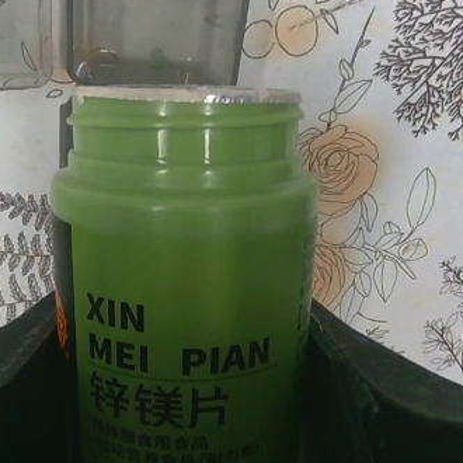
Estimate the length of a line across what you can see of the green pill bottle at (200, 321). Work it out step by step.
Actual size ≈ 4.5 cm
Edge pixels: (58, 321), (307, 321)
Apparent size = 307 − 58 = 249 px
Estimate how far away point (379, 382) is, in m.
0.08
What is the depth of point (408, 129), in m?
0.16
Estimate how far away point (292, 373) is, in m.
0.10
